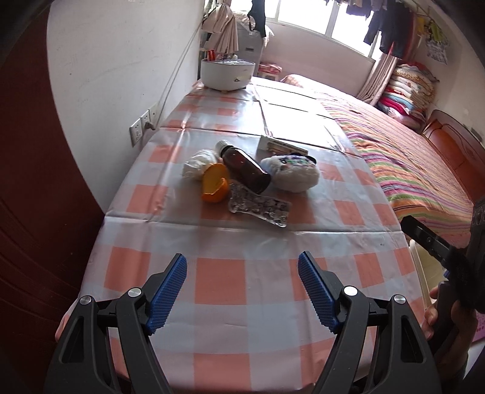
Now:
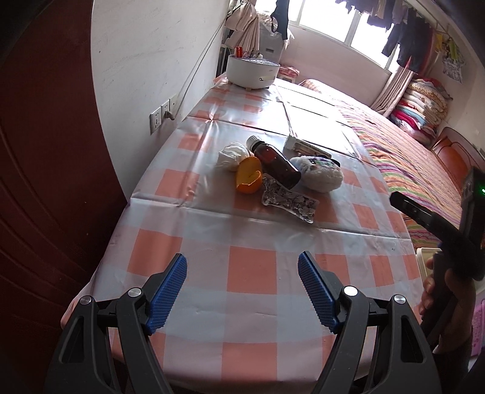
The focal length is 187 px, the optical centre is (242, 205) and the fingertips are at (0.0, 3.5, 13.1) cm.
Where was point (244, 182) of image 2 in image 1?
[208, 192]
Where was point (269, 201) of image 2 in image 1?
[237, 208]
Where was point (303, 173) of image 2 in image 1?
[273, 174]
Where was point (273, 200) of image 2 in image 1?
[242, 206]
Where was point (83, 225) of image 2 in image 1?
[66, 246]
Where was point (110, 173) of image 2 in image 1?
[85, 194]
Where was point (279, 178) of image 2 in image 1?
[247, 182]
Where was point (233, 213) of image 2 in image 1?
[200, 223]
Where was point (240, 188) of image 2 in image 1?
[205, 198]
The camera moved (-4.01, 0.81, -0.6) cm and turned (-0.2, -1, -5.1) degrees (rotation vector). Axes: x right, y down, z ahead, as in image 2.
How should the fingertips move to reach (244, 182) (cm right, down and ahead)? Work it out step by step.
Same point in image 1: (208, 192)
Lens distortion: small
Corrected for the turn = (208, 192) rotated by (0.2, 1, 5.1) degrees = (213, 189)
Shift in x = 213 - 244 = -31 px
Pixels from centre = 213 - 242 = -29 px
Depth = (focal length * move right - pixels from centre * move ahead) / shift = (187 * (-4.01) - (-29) * (-0.6)) / (-31) = (-749.87 - 17.4) / (-31) = -767.27 / (-31) = 24.8 cm
Right of the camera = (x - centre x) * depth / focal length = (244 - 242) * 24.8 / 187 = 0.3 cm
Down from the camera = (y - centre y) * depth / focal length = (182 - 205) * 24.8 / 187 = -3.1 cm
From the fingertips = (right, down, depth) - fingertips = (0.3, -3.1, 24.8) - (0.0, 3.5, 13.1) = (0.3, -6.6, 11.7) cm
Between the fingers? no
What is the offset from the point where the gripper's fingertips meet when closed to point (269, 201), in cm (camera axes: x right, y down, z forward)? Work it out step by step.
Same point in image 1: (237, 208)
Lens distortion: small
Corrected for the turn = (237, 208) rotated by (0.2, 1, 5.1) degrees = (240, 207)
Shift in x = 240 - 269 = -29 px
Pixels from centre = 240 - 242 = -2 px
Depth = (focal length * move right - pixels from centre * move ahead) / shift = (187 * (-4.01) - (-2) * (-0.6)) / (-29) = (-749.87 - 1.2) / (-29) = -751.07 / (-29) = 25.9 cm
Right of the camera = (x - centre x) * depth / focal length = (269 - 242) * 25.9 / 187 = 3.7 cm
Down from the camera = (y - centre y) * depth / focal length = (201 - 205) * 25.9 / 187 = -0.6 cm
From the fingertips = (right, down, depth) - fingertips = (3.7, -0.6, 25.9) - (0.0, 3.5, 13.1) = (3.7, -4.1, 12.8) cm
Between the fingers? no
